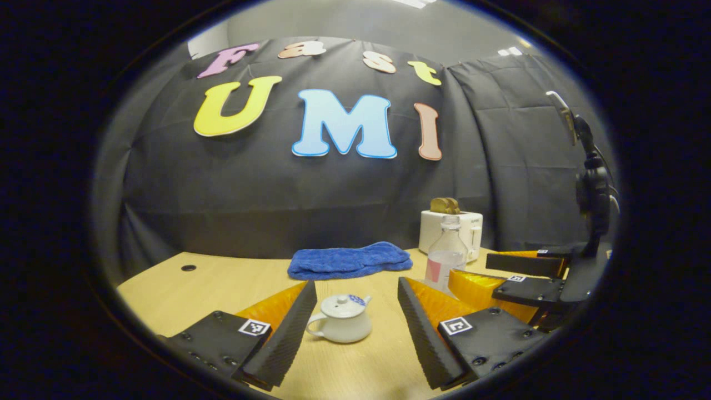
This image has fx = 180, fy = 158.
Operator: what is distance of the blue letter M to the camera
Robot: 57.2cm.
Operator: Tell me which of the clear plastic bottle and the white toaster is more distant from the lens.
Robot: The white toaster.
